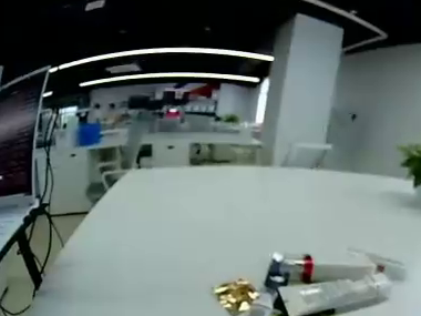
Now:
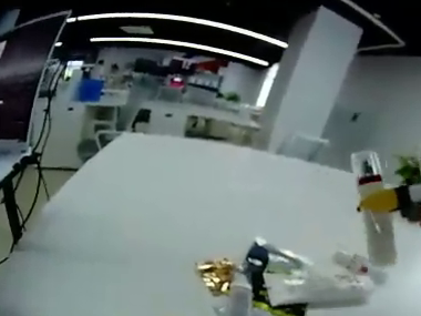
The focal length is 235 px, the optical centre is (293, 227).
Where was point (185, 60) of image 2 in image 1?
[177, 90]
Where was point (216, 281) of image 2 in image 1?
[233, 301]
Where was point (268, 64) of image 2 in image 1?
[259, 80]
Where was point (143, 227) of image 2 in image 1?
[157, 260]
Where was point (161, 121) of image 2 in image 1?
[164, 153]
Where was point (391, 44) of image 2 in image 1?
[374, 38]
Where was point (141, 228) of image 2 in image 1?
[155, 261]
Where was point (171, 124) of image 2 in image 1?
[174, 155]
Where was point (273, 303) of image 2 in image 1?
[291, 315]
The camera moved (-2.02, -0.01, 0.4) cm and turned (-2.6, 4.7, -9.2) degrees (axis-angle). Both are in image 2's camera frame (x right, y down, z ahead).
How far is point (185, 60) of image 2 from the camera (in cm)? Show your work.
Match in image 1: (177, 90)
Lens distortion: too large to triangulate
Estimated depth ≈ 345.7 cm
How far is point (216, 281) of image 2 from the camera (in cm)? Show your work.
Match in image 1: (233, 301)
Lens distortion: too large to triangulate
Estimated depth ≈ 32.1 cm
